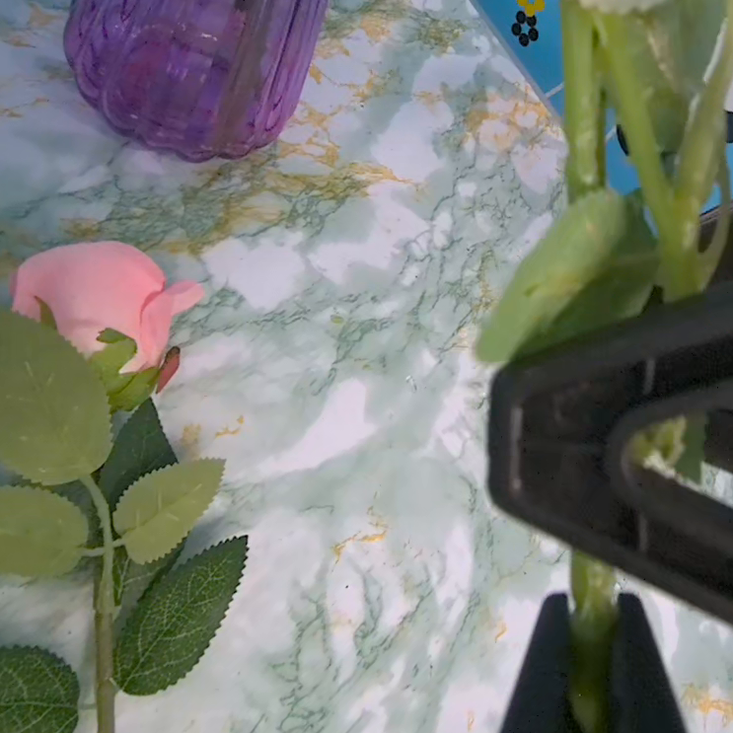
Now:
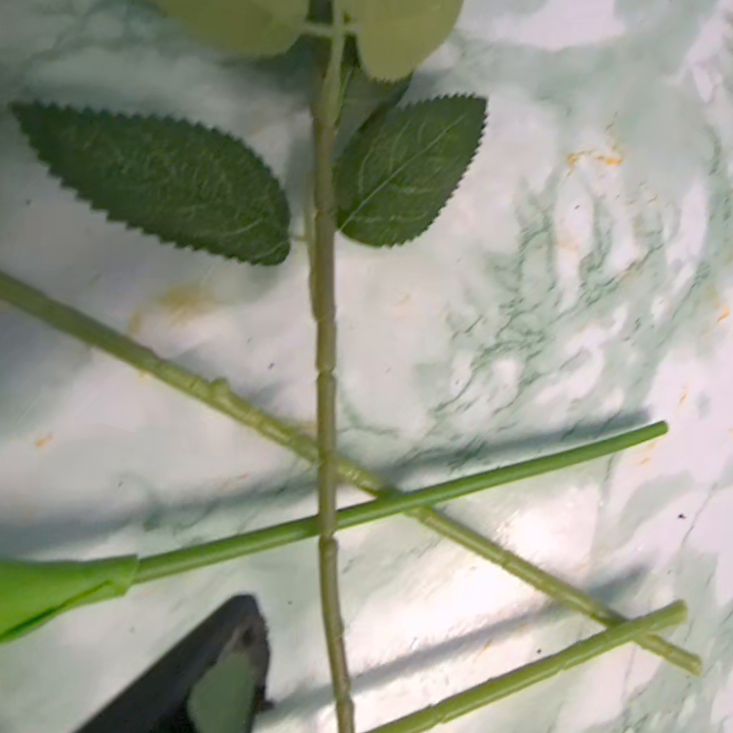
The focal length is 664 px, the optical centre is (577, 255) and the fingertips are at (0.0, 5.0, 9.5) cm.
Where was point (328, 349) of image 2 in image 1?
out of view
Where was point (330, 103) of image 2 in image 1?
[106, 596]
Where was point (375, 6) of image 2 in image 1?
[142, 512]
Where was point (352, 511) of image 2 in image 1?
out of view
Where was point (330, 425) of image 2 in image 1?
out of view
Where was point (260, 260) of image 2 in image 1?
out of view
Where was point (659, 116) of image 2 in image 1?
[416, 484]
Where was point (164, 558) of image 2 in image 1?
out of view
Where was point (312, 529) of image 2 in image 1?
out of view
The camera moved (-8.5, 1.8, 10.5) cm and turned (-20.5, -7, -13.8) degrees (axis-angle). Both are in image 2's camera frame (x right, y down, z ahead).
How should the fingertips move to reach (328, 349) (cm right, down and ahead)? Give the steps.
Same point in image 1: out of view, so can't triangulate
Estimated depth ≈ 16.2 cm
Right of the camera = (x − centre x) × depth / focal length = (328 − 577) × 16.2 / 664 = -6.1 cm
Down from the camera = (y − centre y) × depth / focal length = (349 − 255) × 16.2 / 664 = 2.3 cm
Offset = (right, down, depth) − fingertips = (-6.1, 2.3, 16.2) − (0.0, 5.0, 9.5) = (-6.1, -2.7, 6.7) cm
Between the fingers? no
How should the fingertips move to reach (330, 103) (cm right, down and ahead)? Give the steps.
Same point in image 1: (106, 596)
Lens distortion: small, but non-square pixels can throw off triangulation
Estimated depth ≈ 16.1 cm
Right of the camera ≈ -6.0 cm
Down from the camera ≈ -3.5 cm
Offset = (right, down, depth) − fingertips = (-6.0, -3.5, 16.1) − (0.0, 5.0, 9.5) = (-6.0, -8.5, 6.6) cm
Between the fingers? no
